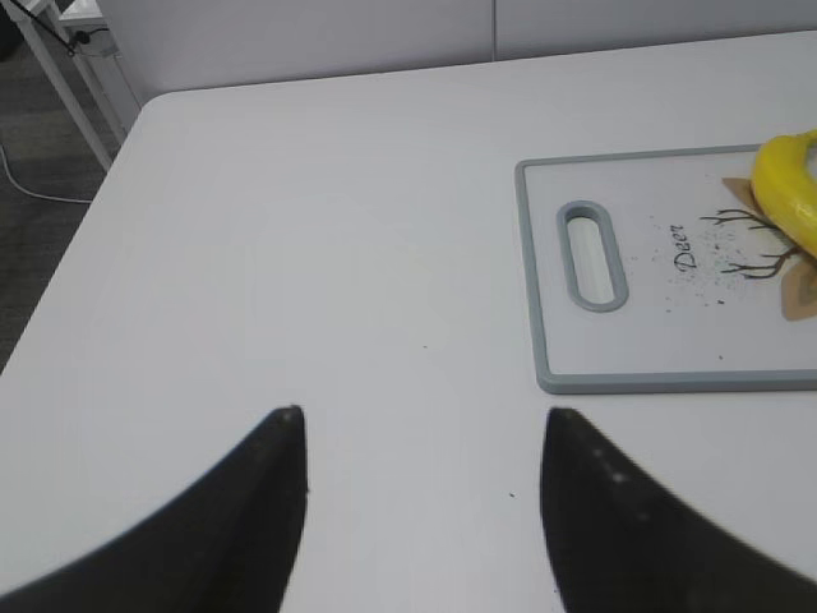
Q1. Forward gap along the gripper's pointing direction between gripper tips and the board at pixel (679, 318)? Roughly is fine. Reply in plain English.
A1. Estimated 11 inches.

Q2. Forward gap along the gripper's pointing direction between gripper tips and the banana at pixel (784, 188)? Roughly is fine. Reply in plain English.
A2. Estimated 13 inches.

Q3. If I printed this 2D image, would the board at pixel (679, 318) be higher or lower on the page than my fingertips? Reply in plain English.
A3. In the 2D image, the board at pixel (679, 318) appears higher than the fingertips.

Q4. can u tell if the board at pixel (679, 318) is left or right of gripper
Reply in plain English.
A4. Should be right.

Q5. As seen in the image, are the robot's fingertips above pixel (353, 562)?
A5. Yes.

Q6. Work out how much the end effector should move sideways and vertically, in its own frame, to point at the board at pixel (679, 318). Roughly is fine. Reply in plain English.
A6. You'd move 7 inches to the right and 4 inches down.

